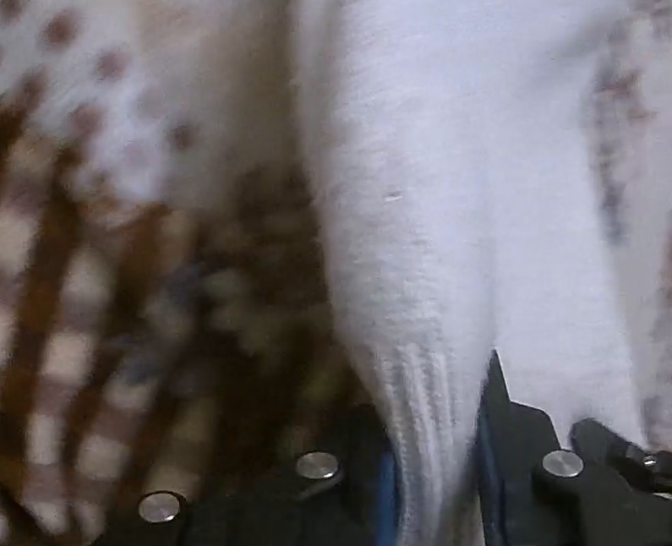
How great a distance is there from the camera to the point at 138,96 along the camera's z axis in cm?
14.3

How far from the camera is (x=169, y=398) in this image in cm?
17.5

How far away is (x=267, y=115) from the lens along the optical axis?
17.6 cm

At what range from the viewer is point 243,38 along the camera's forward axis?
0.16m

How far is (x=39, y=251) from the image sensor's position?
0.14 meters

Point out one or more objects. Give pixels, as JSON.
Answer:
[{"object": "white sock", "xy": [472, 129]}]

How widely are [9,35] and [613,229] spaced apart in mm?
453

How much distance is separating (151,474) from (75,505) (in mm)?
33

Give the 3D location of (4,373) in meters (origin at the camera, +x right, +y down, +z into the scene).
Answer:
(-0.104, 0.033, 0.134)

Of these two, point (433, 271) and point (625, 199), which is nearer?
point (433, 271)

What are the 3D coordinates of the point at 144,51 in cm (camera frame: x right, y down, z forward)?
(-6.2, -6.5, 14.0)

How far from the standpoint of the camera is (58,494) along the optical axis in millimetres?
150

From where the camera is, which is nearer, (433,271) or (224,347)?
(433,271)

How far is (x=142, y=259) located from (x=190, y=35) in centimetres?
7.3

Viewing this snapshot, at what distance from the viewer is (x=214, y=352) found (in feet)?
0.60

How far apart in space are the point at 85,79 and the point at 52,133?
18 mm

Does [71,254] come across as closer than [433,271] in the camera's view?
No

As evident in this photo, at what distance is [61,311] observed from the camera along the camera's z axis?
145mm
